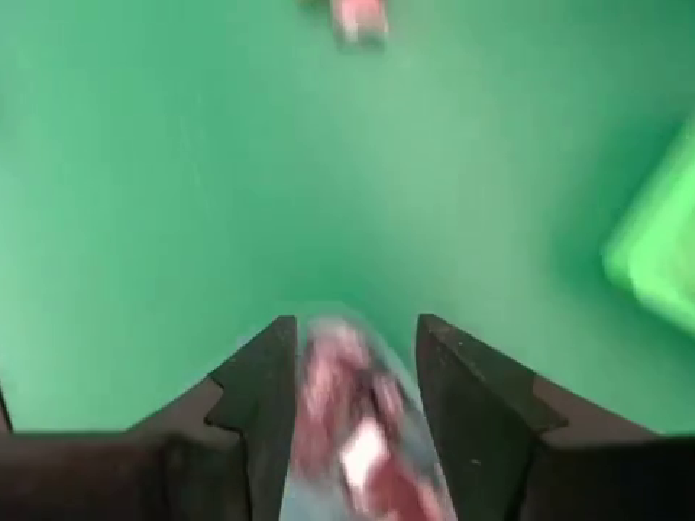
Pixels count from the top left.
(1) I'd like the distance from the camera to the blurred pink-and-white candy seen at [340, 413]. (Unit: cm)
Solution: 24.8 cm
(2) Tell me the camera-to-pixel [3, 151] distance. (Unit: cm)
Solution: 25.5 cm
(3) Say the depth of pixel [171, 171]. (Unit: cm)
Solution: 25.5 cm
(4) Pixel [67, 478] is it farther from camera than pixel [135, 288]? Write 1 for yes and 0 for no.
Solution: 0
